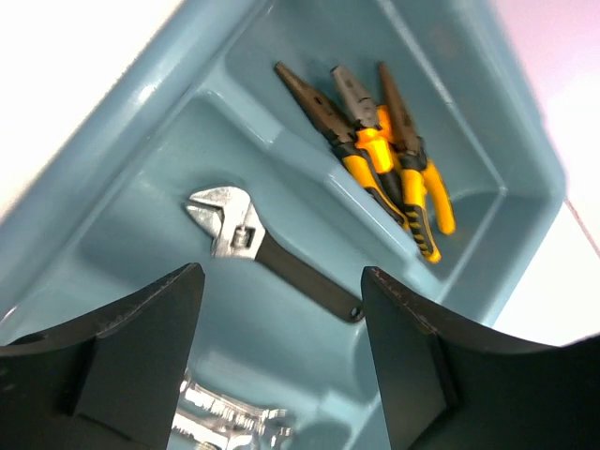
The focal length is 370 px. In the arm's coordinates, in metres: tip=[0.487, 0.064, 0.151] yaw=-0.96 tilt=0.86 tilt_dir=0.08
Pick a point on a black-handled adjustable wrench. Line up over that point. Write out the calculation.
Black-handled adjustable wrench: at (272, 262)
Where the gripper would land: (207, 233)
Offset right in the picture ≈ 0.048 m
Offset up in the picture ≈ -0.026 m
Picture right, in the arm's axes = (cos(yaw), sin(yaw)) = (cos(-0.96), sin(-0.96)) = (0.574, -0.819)
Picture up, in the arm's axes = (-sin(yaw), cos(yaw)) = (0.819, 0.574)
Move = offset right × picture right + offset up × picture up = 0.048 × (0.574, -0.819) + (-0.026) × (0.819, 0.574) = (0.006, -0.054) m
New position = tip + move = (0.487, 0.064) + (0.006, -0.054) = (0.493, 0.010) m
Distance to move = √(0.006² + (-0.054)²) = 0.054 m
Already lined up (within 0.02 m)? 0.054 ≥ 0.02, so no
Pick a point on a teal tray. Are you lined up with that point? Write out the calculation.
Teal tray: at (123, 122)
Where the gripper would land: (207, 233)
Offset right in the picture ≈ -0.053 m
Offset up in the picture ≈ 0.059 m
Picture right, in the arm's axes = (cos(yaw), sin(yaw)) = (cos(-0.96), sin(-0.96)) = (0.574, -0.819)
Picture up, in the arm's axes = (-sin(yaw), cos(yaw)) = (0.819, 0.574)
Move = offset right × picture right + offset up × picture up = -0.053 × (0.574, -0.819) + 0.059 × (0.819, 0.574) = (0.018, 0.077) m
New position = tip + move = (0.487, 0.064) + (0.018, 0.077) = (0.505, 0.141) m
Distance to move = √(0.018² + 0.077²) = 0.079 m
Lined up (within 0.02 m)? 0.079 ≥ 0.02, so no
